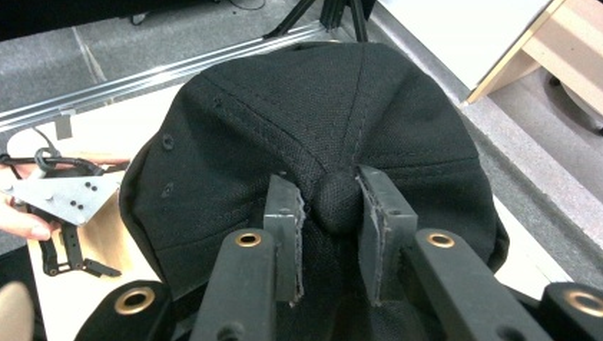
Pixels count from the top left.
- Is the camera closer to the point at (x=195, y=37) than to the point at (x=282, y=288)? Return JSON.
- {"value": false}
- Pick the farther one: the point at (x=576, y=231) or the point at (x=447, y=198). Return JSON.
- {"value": "point at (x=576, y=231)"}
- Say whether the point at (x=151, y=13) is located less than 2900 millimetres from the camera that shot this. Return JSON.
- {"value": true}
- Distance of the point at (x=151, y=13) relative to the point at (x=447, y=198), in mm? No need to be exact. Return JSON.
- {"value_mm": 1778}
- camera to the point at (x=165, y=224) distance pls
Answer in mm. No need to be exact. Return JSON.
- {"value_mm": 138}
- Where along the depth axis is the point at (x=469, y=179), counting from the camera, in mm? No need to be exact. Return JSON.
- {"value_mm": 124}
